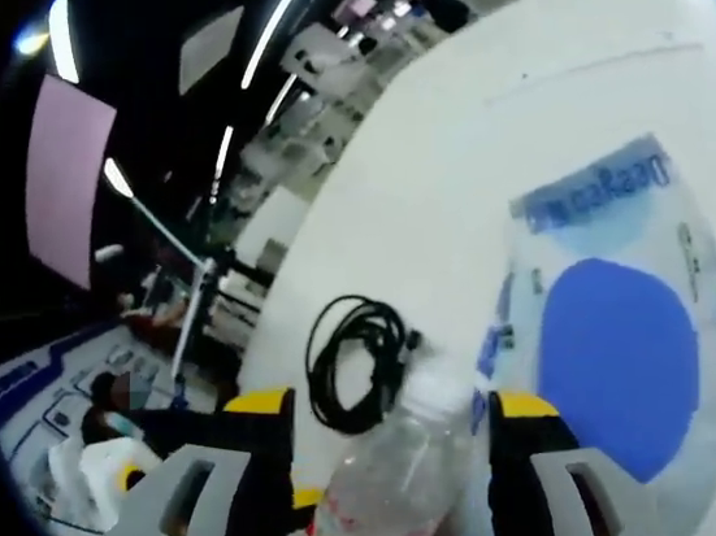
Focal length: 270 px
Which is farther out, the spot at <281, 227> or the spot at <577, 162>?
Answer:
spot at <281, 227>
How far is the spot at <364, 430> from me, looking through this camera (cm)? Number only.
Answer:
17.0
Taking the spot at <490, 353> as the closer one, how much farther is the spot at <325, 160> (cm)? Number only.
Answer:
290.3
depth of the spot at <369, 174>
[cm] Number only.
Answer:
42.7
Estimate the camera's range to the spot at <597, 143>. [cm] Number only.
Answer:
11.8
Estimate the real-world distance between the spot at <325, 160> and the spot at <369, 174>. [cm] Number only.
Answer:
285.8
